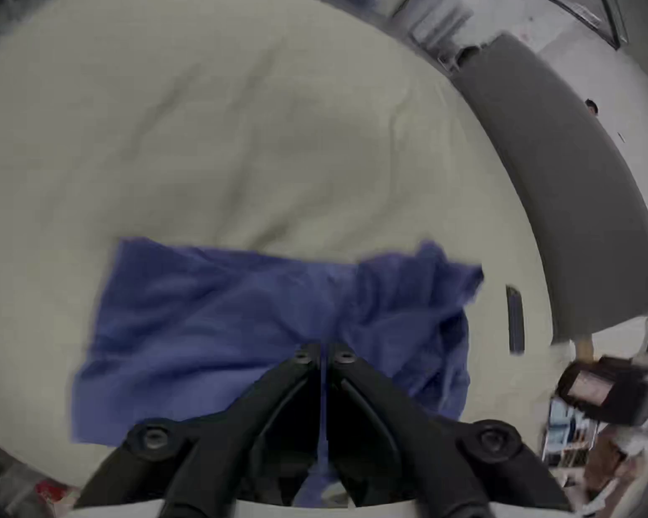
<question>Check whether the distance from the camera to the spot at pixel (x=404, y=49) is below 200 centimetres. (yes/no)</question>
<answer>yes</answer>
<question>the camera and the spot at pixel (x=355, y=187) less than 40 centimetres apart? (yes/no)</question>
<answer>yes</answer>
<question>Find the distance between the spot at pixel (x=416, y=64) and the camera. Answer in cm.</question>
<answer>approximately 73.0 centimetres</answer>
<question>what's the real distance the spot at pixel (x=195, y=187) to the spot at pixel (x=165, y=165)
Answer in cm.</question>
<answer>approximately 4.0 centimetres</answer>
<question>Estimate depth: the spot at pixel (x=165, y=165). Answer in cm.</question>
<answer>approximately 17.6 centimetres</answer>
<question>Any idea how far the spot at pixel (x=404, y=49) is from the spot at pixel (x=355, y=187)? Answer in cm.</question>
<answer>approximately 108.1 centimetres</answer>
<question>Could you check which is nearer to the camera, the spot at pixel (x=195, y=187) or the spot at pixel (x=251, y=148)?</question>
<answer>the spot at pixel (x=195, y=187)</answer>
